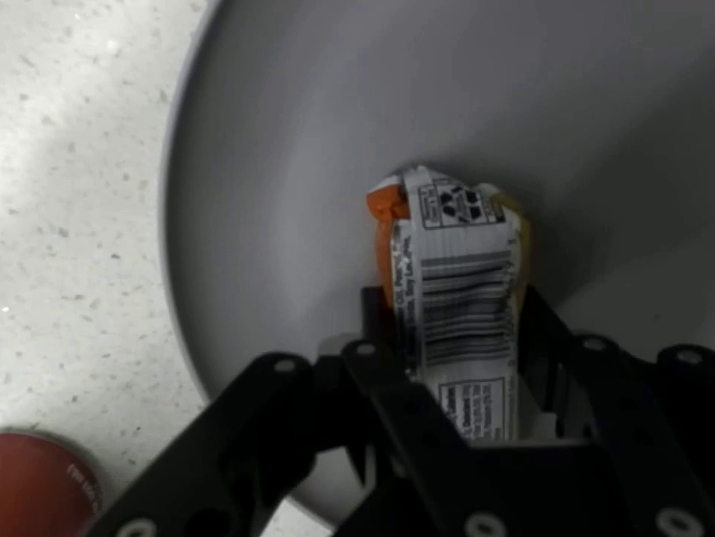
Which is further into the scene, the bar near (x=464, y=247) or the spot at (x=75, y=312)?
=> The spot at (x=75, y=312).
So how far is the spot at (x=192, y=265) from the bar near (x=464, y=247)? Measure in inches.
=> 3.2 inches.
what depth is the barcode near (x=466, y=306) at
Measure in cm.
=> 15.0 centimetres.
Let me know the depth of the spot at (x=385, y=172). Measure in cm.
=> 16.9 centimetres.
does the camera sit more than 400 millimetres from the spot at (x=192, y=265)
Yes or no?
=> No.
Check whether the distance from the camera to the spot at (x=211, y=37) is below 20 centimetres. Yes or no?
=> Yes.
